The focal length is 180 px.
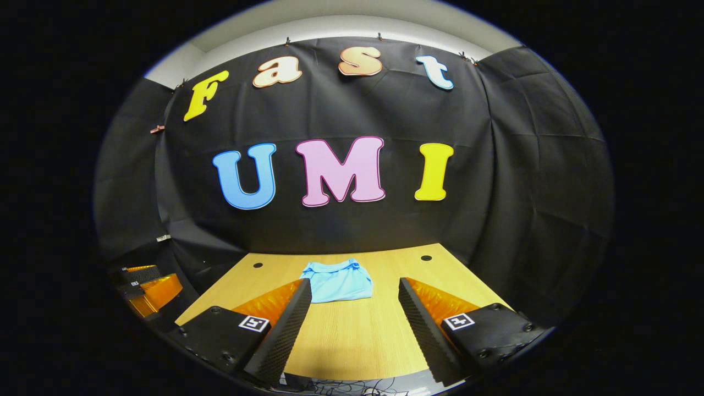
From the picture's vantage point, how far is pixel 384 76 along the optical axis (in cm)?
58.8

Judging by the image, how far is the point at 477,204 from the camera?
2.596 ft

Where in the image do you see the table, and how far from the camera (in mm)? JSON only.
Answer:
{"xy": [352, 335], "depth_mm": 358}

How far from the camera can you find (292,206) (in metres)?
0.756

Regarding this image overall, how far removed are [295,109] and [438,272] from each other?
3.220ft

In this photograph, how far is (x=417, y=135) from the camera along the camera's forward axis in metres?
0.689

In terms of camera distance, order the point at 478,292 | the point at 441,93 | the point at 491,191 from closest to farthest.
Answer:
the point at 478,292 → the point at 441,93 → the point at 491,191

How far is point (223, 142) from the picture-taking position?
0.596 metres

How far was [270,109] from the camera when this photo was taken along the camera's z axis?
0.605 m

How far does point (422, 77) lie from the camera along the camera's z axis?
589 mm

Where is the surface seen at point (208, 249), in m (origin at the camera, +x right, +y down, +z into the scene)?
(-0.789, 0.293, 0.691)

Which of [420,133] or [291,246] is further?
[291,246]

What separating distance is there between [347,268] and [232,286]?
54.1cm

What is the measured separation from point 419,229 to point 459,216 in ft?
0.786

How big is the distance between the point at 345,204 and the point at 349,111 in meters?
0.458

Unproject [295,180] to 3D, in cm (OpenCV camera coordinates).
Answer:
(-24.5, -10.8, 71.6)

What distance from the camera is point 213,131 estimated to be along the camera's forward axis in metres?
0.557

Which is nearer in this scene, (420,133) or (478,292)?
(478,292)
